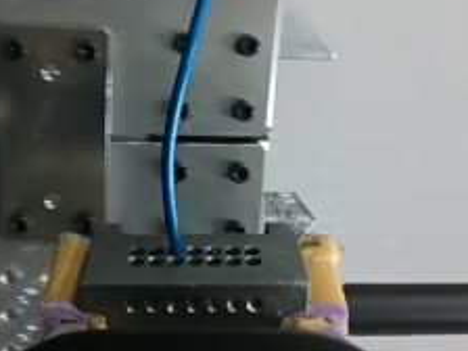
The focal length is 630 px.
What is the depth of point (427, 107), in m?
0.34
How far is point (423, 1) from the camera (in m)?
0.32
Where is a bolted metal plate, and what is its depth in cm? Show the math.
Location: (49, 134)
Opposite edges: (48, 28), (48, 239)
Span in the image = 239 − 28 = 211 px
True span ≈ 9.7 cm
Distance from the camera = focal length × true span / span in the image = 630 × 9.7 / 211 = 29.0 cm
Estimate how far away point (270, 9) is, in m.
0.28
